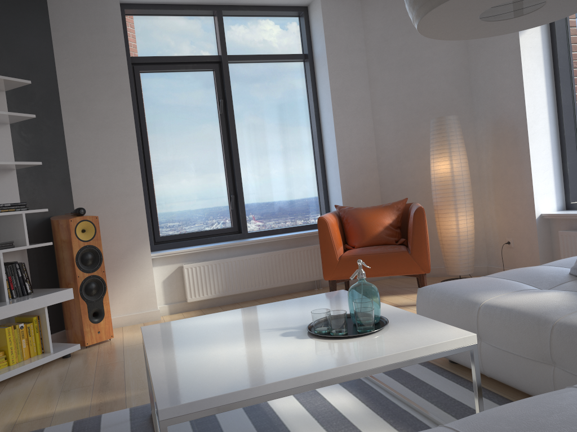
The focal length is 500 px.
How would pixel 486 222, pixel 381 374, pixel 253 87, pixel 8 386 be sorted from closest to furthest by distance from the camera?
1. pixel 381 374
2. pixel 8 386
3. pixel 486 222
4. pixel 253 87

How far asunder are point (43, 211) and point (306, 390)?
2.89m

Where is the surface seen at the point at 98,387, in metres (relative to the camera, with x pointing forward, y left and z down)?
(2.95, 1.12, 1.01)

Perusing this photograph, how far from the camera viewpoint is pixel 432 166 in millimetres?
4588

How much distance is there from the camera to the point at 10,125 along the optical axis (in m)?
3.85

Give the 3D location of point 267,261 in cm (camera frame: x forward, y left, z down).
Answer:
(493, 21, 45)

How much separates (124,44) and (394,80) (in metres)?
2.68

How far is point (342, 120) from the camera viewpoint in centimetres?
515

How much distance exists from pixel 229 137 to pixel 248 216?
852mm

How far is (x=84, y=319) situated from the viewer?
12.5ft

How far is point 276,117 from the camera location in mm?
5407

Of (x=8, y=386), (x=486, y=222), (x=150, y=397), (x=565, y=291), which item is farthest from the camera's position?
(x=486, y=222)

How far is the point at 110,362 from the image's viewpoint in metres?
3.41

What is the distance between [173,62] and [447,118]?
2715mm

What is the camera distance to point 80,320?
381cm

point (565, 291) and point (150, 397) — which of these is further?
point (150, 397)

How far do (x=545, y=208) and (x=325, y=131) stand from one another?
224cm

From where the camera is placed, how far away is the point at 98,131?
439cm

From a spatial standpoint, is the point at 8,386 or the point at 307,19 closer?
the point at 8,386

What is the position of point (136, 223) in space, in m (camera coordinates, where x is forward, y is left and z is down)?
(4.49, 1.37, 0.07)

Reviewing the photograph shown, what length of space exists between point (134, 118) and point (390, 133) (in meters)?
2.57

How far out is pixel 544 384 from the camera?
1970 millimetres

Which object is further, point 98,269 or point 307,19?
point 307,19
